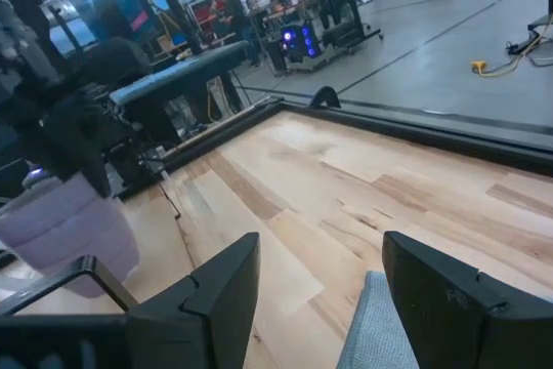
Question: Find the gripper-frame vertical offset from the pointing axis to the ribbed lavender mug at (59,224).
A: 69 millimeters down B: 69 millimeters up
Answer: A

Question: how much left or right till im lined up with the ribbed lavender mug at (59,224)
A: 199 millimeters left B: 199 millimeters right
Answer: A

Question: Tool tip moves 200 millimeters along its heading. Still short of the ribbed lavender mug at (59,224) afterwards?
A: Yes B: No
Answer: B

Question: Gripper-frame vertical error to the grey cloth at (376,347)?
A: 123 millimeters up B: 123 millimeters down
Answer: B

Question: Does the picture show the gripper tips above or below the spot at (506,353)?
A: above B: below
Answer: A

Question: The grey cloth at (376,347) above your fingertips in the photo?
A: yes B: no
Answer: B

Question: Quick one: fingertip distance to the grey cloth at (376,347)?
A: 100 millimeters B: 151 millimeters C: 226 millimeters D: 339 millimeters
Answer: B

